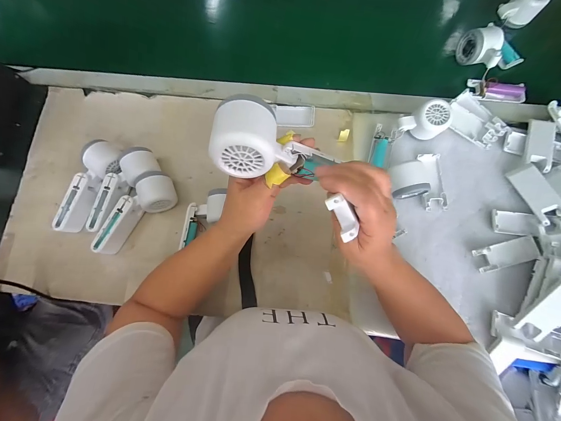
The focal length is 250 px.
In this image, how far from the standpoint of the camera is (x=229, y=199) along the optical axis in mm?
281

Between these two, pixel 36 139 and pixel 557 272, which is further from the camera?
pixel 36 139

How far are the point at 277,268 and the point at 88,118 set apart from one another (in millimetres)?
473

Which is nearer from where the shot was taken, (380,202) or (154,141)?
(380,202)

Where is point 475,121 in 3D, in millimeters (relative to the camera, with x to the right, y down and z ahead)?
(350, -160, 450)

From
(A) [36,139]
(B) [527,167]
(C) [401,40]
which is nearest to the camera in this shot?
(B) [527,167]

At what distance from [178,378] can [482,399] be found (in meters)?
0.283

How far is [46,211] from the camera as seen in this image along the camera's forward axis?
0.463 meters

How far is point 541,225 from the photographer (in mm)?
411

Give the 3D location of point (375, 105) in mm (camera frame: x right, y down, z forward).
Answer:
(189, -208, 496)

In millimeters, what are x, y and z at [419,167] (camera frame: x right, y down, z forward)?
(232, -72, 419)

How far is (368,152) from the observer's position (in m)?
0.462

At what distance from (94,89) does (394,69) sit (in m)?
0.656

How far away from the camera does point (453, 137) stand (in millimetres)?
463

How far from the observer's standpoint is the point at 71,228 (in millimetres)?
432

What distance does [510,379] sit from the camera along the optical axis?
431 mm

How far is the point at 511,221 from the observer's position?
42.2 centimetres

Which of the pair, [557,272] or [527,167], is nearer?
[557,272]

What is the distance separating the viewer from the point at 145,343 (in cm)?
26.5

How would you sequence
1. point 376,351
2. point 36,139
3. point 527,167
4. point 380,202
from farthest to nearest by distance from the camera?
point 36,139
point 527,167
point 376,351
point 380,202

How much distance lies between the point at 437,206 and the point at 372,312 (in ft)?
0.709

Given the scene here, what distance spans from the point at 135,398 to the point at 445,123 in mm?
542

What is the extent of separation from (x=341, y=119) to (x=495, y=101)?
309mm
